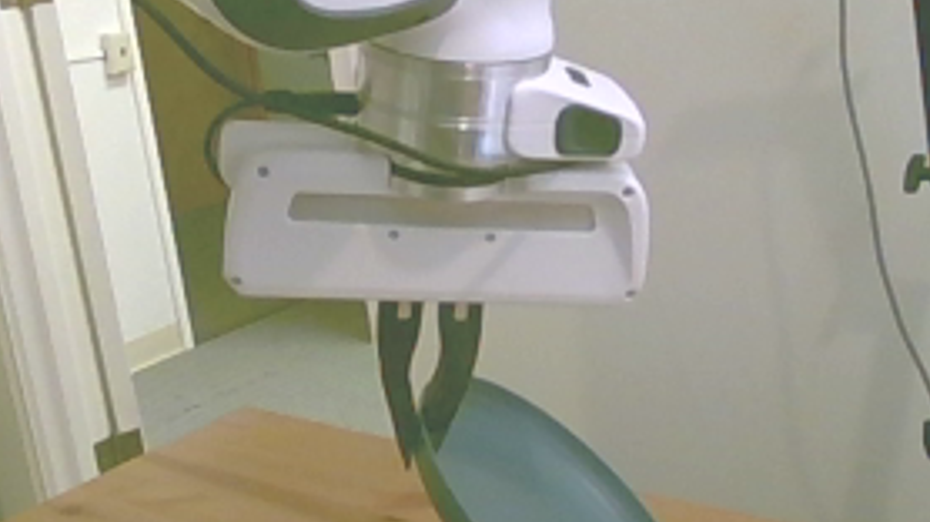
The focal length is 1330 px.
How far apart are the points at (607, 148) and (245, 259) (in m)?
0.171
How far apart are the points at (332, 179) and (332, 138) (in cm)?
1.8
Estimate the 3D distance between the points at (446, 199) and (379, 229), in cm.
3.4
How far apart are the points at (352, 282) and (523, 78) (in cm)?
12.8
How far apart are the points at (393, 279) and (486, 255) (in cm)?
4.5
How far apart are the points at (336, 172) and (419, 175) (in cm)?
3.8
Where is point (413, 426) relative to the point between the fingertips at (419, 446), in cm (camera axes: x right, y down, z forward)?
-0.3, -1.3, -1.8
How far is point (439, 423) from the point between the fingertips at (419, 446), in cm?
2.5
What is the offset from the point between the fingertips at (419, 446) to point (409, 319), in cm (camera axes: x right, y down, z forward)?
-0.4, -6.7, -4.4
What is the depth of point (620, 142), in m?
0.584
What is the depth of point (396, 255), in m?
0.613
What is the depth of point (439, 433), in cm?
66.4
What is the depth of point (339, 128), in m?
0.600
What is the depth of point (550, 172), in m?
0.591
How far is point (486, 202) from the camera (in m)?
0.609
